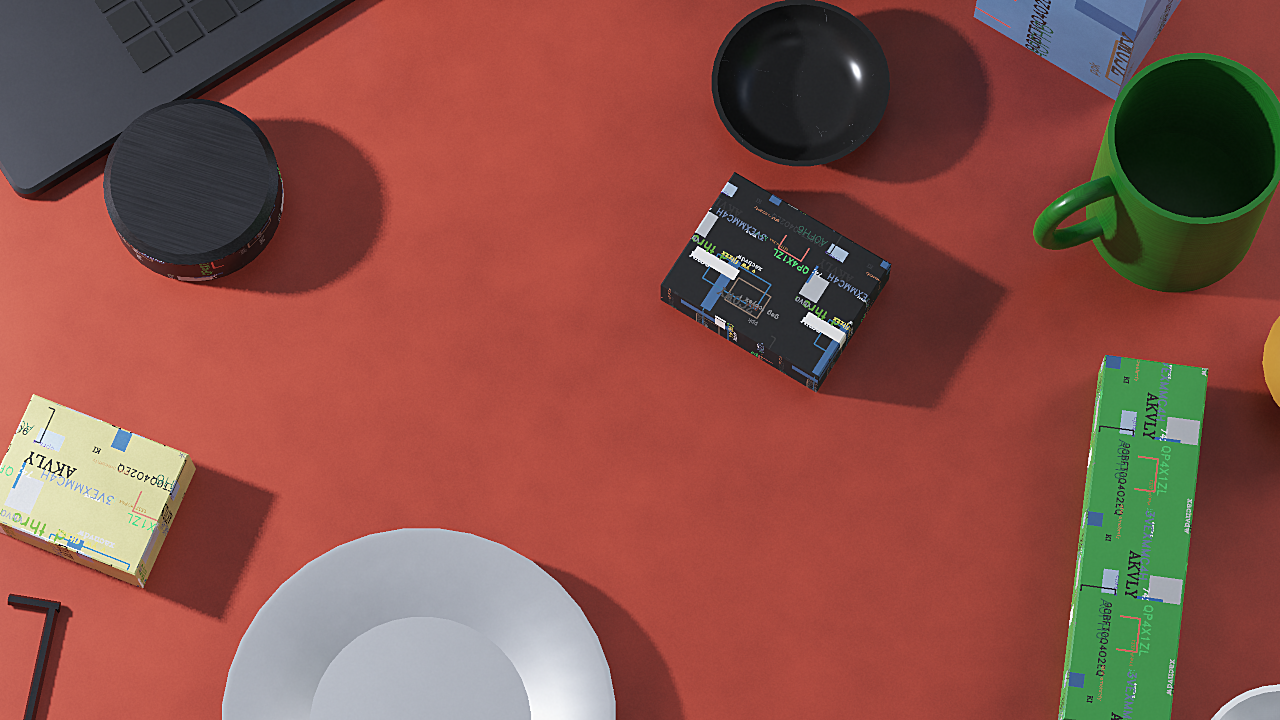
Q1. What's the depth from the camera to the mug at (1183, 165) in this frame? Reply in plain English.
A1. Roughly 1.93 m from the viewpoint.

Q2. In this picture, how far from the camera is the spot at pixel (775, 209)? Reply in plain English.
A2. About 1.90 m.

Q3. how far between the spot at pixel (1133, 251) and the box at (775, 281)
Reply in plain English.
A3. That's roughly 0.17 m.

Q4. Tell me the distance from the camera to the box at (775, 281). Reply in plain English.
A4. 1.89 m or so.

